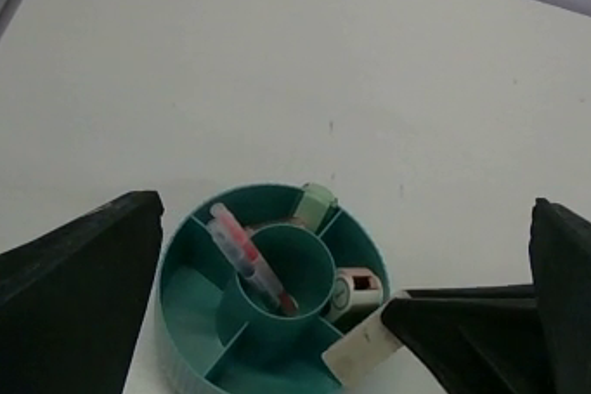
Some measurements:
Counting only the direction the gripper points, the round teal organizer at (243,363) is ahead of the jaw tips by 9 centimeters.
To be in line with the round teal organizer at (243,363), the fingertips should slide 8 centimeters left.
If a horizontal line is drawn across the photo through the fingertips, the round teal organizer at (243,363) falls below it.
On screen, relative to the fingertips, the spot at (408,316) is lower.
